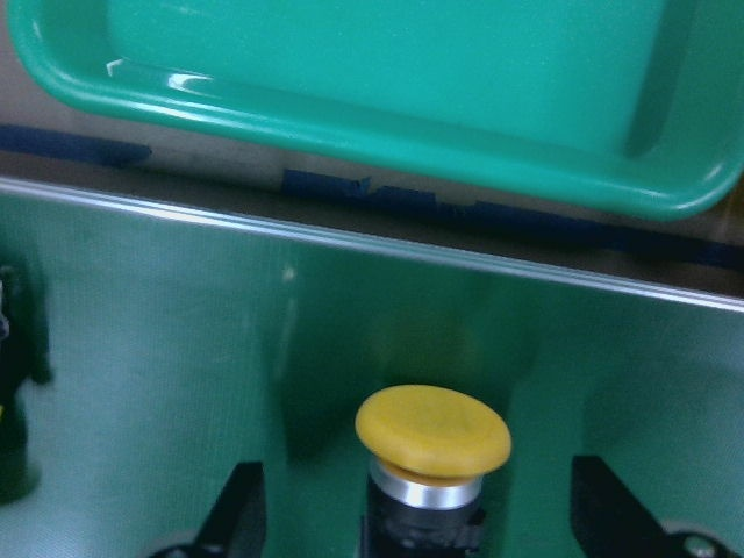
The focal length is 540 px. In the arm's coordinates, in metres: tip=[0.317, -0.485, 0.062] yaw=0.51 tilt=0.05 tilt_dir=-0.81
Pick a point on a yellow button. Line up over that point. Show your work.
Yellow button: at (437, 433)
Where the gripper would land: (415, 477)
Error right in the picture ≈ 0.004 m
Error up in the picture ≈ 0.024 m
Picture right, in the arm's axes = (cos(yaw), sin(yaw)) = (cos(0.51), sin(0.51)) = (0.873, 0.488)
Picture up, in the arm's axes = (-sin(yaw), cos(yaw)) = (-0.488, 0.873)
Move = error right × picture right + error up × picture up = 0.004 × (0.873, 0.488) + 0.024 × (-0.488, 0.873) = (-0.008, 0.023) m
Goal = tip + move = (0.317, -0.485) + (-0.008, 0.023) = (0.309, -0.462) m
Length of the move = √((-0.008)² + 0.023²) = 0.024 m
Lined up already (within 0.02 m)? 0.024 ≥ 0.02, so no
